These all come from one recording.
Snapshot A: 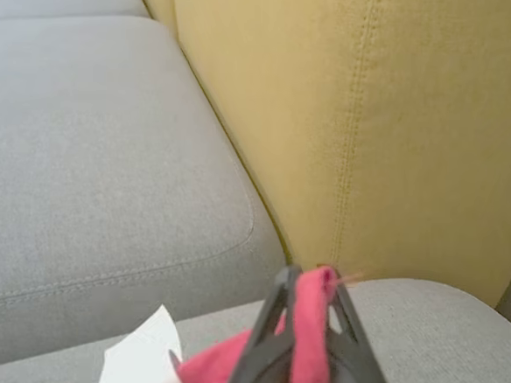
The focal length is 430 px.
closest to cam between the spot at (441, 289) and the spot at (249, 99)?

The spot at (441, 289)

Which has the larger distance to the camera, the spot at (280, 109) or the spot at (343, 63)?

The spot at (280, 109)

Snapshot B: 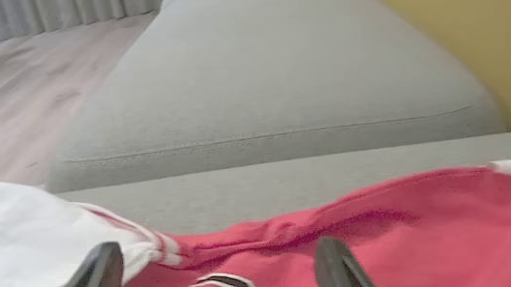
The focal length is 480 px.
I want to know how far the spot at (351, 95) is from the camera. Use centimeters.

56.7 centimetres

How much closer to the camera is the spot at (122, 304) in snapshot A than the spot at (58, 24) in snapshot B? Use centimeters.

317.1 centimetres

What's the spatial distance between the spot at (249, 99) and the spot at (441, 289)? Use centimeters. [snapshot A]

35.0 centimetres

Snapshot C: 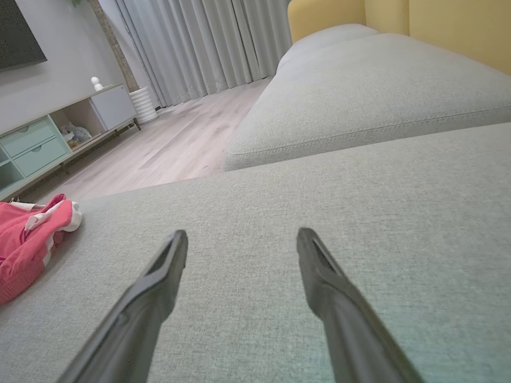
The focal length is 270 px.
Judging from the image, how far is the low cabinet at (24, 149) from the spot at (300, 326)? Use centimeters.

232.5 centimetres

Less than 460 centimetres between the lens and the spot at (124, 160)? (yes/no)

Yes

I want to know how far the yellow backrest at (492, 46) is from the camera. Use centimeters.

60.6 centimetres

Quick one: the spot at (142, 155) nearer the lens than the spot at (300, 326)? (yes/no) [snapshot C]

No

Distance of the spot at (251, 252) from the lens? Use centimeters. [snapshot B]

25.0 centimetres

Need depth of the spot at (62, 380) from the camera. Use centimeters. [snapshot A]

28.1 centimetres

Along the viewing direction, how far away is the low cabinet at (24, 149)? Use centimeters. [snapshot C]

177.0 centimetres

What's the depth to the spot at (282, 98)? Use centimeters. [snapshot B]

57.8 centimetres

